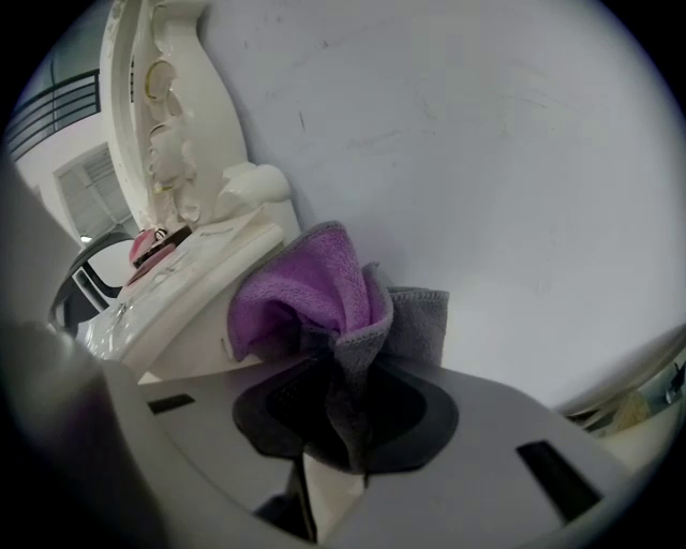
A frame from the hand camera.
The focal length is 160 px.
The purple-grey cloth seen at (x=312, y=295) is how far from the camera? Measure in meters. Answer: About 0.110 m.
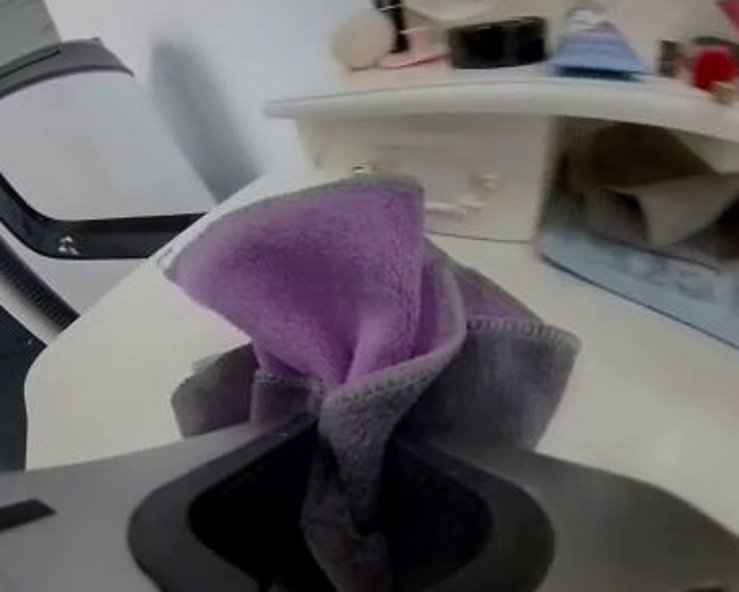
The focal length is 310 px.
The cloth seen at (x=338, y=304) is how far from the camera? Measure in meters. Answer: About 0.106 m.
